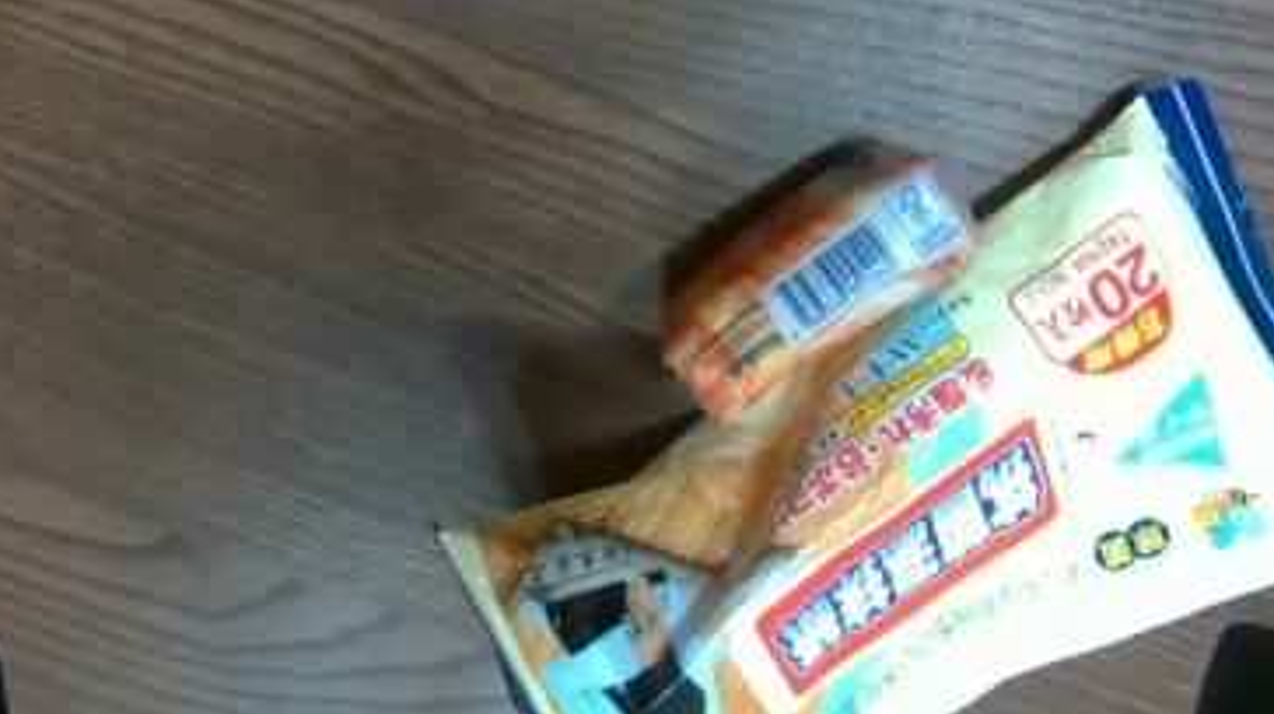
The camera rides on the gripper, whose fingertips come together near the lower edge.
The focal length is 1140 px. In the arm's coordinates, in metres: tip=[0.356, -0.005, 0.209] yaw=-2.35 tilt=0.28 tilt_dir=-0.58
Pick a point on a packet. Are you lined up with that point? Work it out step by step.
Packet: pixel (1037, 460)
Going straight down, the gripper lands at: (622, 270)
Error right in the image ≈ 0.104 m
Error up in the image ≈ -0.040 m
Image right, in the arm's axes = (cos(yaw), sin(yaw)) = (cos(-2.35), sin(-2.35)) = (-0.703, -0.711)
Image up, in the arm's axes = (-sin(yaw), cos(yaw)) = (0.711, -0.703)
Move = error right × image right + error up × image up = 0.104 × (-0.703, -0.711) + (-0.040) × (0.711, -0.703) = (-0.102, -0.046) m
Goal = tip + move = (0.356, -0.005) + (-0.102, -0.046) = (0.254, -0.051) m
Length of the move = √((-0.102)² + (-0.046)²) = 0.112 m
Lined up (within 0.02 m)? 0.112 ≥ 0.02, so no
